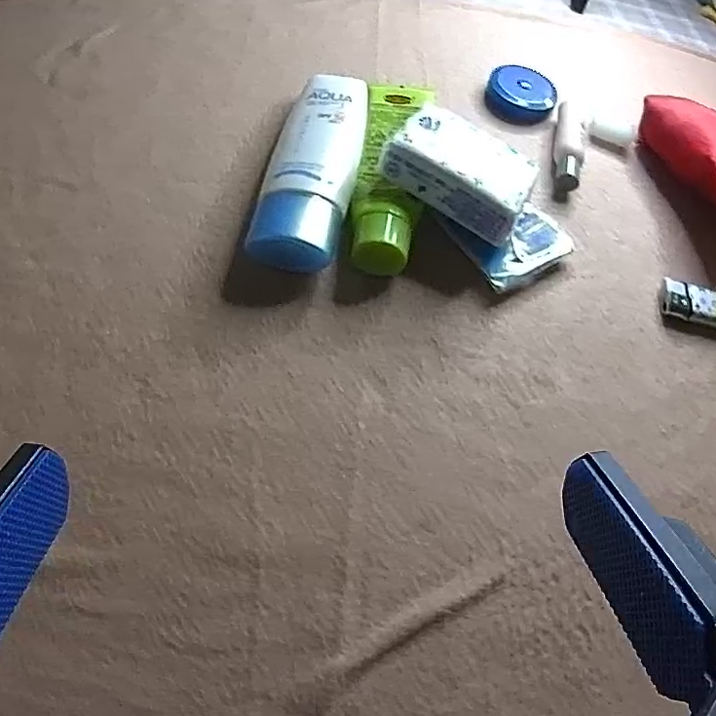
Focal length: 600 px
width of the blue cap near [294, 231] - 4.3 cm
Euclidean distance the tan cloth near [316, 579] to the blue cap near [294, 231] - 15.6 cm
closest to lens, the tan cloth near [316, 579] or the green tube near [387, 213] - the tan cloth
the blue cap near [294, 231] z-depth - 28.3 cm
